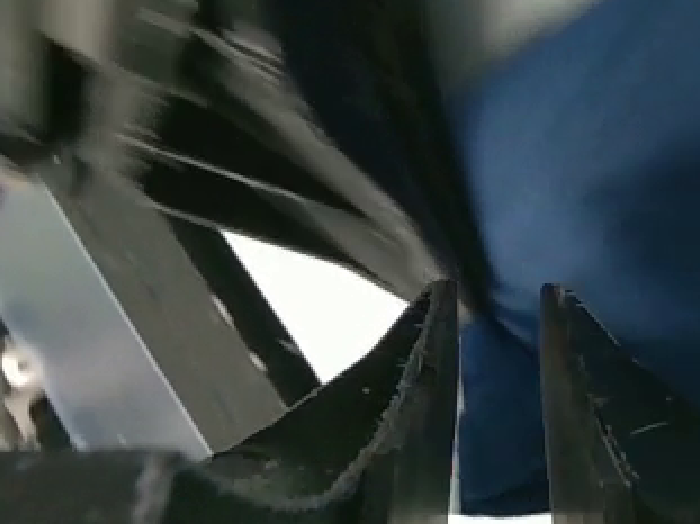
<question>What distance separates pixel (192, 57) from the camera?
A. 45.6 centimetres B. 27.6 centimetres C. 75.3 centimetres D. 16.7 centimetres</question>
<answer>D</answer>
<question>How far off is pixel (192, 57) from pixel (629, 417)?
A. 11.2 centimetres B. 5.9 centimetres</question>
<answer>A</answer>
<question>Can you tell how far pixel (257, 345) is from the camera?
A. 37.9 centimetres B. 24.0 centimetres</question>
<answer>A</answer>
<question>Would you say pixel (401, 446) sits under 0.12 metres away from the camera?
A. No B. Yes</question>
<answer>B</answer>
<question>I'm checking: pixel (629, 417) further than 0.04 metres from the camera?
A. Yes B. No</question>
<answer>A</answer>
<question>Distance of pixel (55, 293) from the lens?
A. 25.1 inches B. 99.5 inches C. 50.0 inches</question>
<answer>A</answer>
